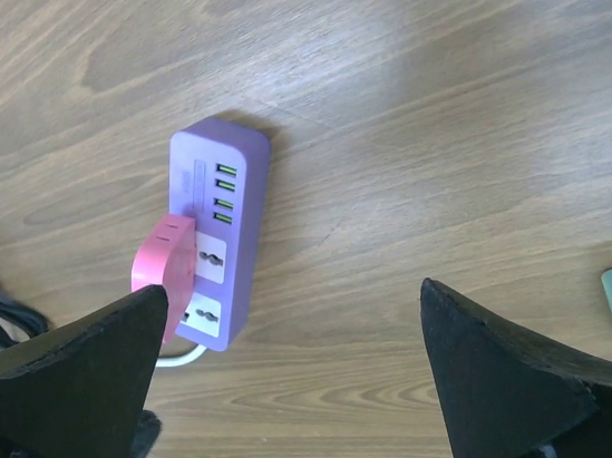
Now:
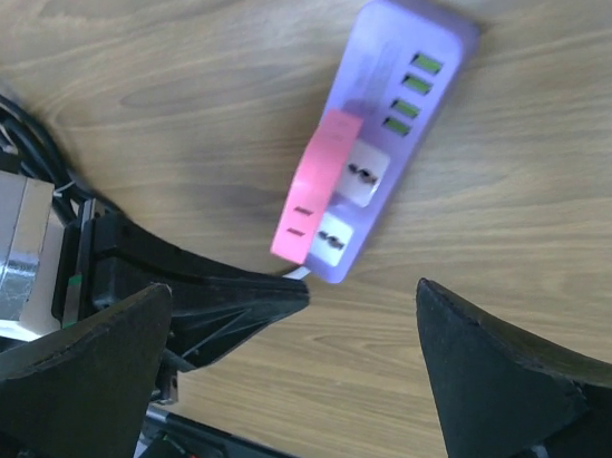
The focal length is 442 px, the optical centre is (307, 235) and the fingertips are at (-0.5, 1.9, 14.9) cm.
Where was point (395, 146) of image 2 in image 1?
[227, 232]
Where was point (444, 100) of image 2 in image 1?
[249, 193]
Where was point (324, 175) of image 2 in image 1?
[154, 267]
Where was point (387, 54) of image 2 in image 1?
[198, 168]
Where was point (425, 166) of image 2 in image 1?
[268, 239]
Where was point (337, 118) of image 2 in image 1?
[166, 222]
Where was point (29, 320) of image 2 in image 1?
out of view
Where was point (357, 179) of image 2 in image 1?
[209, 262]
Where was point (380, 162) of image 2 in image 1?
[220, 246]
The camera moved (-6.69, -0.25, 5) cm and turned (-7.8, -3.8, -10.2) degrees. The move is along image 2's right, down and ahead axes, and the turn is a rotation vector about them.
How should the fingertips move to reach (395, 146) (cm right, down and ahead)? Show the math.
In image 1: (227, 232)
Lens distortion: small
With the camera's turn undone = (227, 232) rotated by (7.8, 3.8, 10.2) degrees = (263, 160)
Shift in x = 263 - 395 = -132 px
Pixels from centre = 263 - 307 = -44 px
Depth = (focal length * move right - pixels from centre * move ahead) / shift = (442 * (-6.69) - (-44) * 5) / (-132) = (-2956.98 - (-220)) / (-132) = -2736.98 / (-132) = 20.7 cm
Right of the camera = (x - centre x) * depth / focal length = (395 - 307) * 20.7 / 442 = 4.1 cm
Down from the camera = (y - centre y) * depth / focal length = (146 - 235) * 20.7 / 442 = -4.2 cm
From the fingertips = (right, down, depth) - fingertips = (4.1, -4.2, 20.7) - (-0.5, 1.9, 14.9) = (4.6, -6.1, 5.8) cm
Is that point where the fingertips would close? no
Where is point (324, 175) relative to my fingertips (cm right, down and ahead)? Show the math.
In image 1: (154, 267)
Lens distortion: small
With the camera's turn undone = (154, 267) rotated by (7.8, 3.8, 10.2) degrees = (188, 182)
Shift in x = 188 - 324 = -136 px
Pixels from centre = 188 - 307 = -119 px
Depth = (focal length * move right - pixels from centre * move ahead) / shift = (442 * (-6.69) - (-119) * 5) / (-136) = (-2956.98 - (-595)) / (-136) = -2361.98 / (-136) = 17.4 cm
Right of the camera = (x - centre x) * depth / focal length = (324 - 307) * 17.4 / 442 = 0.7 cm
Down from the camera = (y - centre y) * depth / focal length = (175 - 235) * 17.4 / 442 = -2.4 cm
From the fingertips = (right, down, depth) - fingertips = (0.7, -2.4, 17.4) - (-0.5, 1.9, 14.9) = (1.2, -4.3, 2.5) cm
Is that point where the fingertips would close? no
